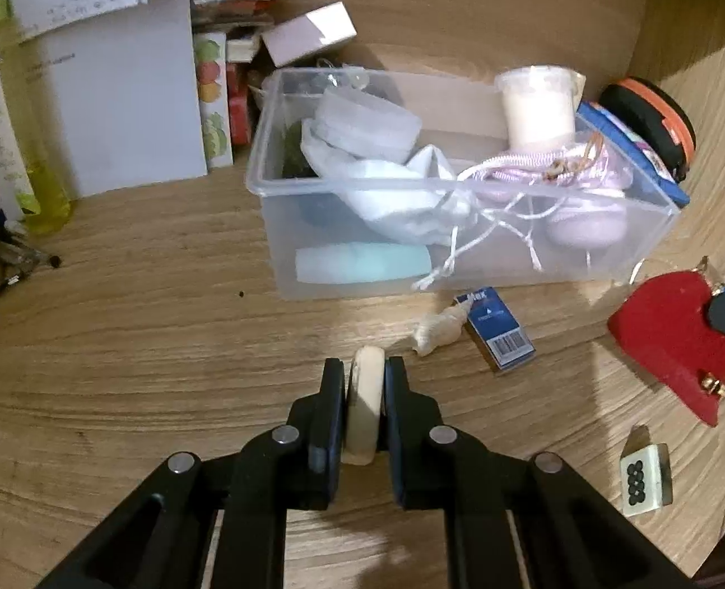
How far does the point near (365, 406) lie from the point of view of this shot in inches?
Roughly 4.1 inches from the viewpoint.
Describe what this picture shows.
A black gripper holds a cream-coloured piece above a wooden surface, with a clear plastic bin of assorted items behind it and a few small objects, including a red heart-shaped item, to the right.
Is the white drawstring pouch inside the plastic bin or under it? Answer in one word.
Inside
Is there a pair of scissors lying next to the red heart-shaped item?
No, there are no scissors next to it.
